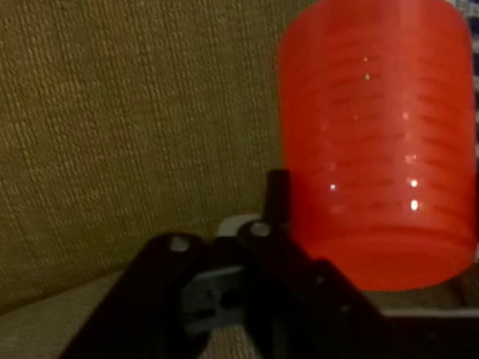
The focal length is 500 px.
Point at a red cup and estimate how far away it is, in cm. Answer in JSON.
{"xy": [374, 49], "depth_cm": 15.0}
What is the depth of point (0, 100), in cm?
36.1
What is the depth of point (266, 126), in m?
0.42
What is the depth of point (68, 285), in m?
0.43
